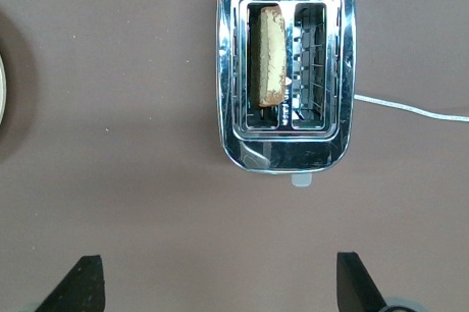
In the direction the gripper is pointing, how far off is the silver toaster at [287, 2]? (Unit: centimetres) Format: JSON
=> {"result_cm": 28.7}
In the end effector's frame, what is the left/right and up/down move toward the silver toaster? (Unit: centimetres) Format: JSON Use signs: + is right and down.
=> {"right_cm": 5.7, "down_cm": -15.3}
